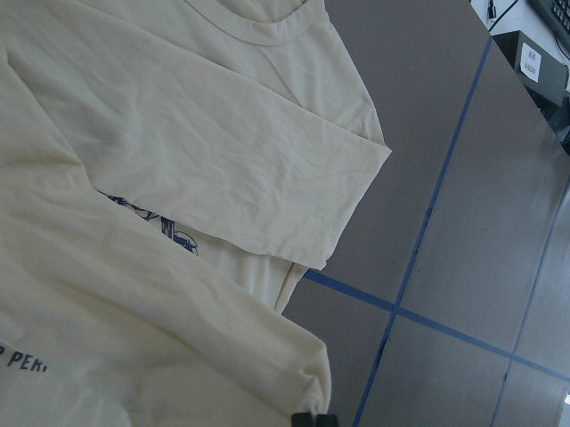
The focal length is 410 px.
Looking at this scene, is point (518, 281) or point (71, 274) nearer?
point (71, 274)

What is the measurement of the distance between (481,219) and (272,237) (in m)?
0.395

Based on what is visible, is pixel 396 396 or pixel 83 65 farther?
pixel 396 396

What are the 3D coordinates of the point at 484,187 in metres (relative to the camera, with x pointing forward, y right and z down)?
(0.618, 0.296, -0.043)

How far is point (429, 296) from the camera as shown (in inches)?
22.29

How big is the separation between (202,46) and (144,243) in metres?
0.179

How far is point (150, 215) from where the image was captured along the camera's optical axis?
1.021ft

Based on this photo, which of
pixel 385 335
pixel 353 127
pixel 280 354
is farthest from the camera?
pixel 385 335

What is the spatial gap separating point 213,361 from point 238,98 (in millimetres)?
223

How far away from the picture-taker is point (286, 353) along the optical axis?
18.8cm

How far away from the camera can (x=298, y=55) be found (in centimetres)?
37.5

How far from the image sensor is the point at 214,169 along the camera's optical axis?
1.105ft

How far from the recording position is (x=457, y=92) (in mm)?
541

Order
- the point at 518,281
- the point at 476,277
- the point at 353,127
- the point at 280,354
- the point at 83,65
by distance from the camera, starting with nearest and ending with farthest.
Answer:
1. the point at 280,354
2. the point at 83,65
3. the point at 353,127
4. the point at 476,277
5. the point at 518,281

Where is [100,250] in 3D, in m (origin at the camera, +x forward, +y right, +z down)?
(0.207, -0.093, 0.017)

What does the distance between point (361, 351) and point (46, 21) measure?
43.6cm

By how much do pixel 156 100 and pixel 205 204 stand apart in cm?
8.7

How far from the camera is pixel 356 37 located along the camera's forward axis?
0.417 metres

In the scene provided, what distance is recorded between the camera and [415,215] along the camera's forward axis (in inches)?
20.49

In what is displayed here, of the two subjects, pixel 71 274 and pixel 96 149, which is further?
pixel 96 149

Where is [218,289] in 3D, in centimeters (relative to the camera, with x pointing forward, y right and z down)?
(20.2, -3.3, 3.6)

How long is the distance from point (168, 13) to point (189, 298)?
216 mm

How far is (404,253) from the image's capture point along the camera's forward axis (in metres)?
0.516
